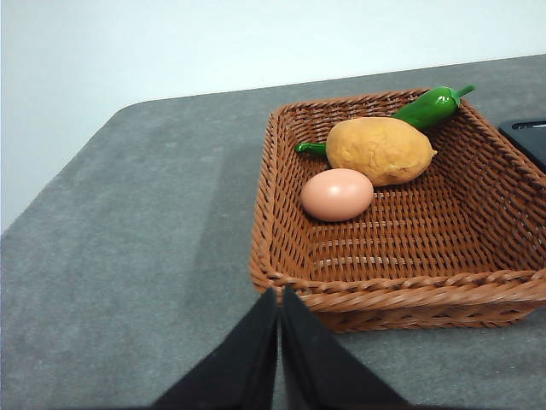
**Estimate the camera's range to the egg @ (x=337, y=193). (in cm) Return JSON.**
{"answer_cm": 30.6}

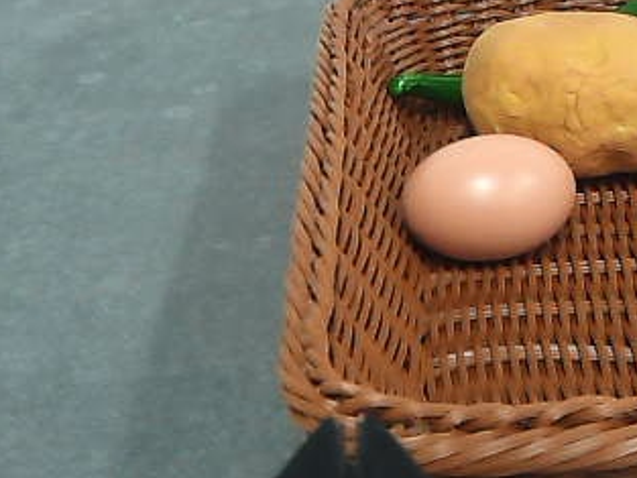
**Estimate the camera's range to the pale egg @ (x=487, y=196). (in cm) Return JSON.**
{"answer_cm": 30.4}

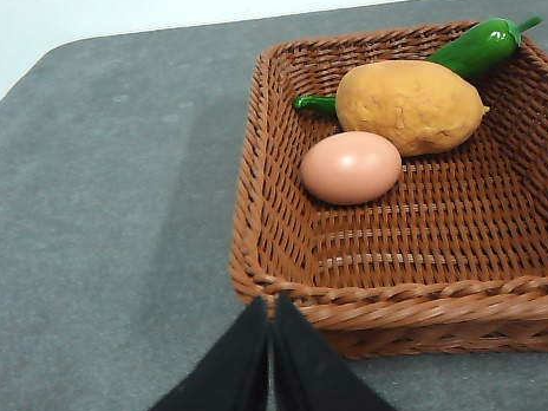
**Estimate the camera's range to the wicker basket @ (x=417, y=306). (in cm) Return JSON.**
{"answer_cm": 19.4}

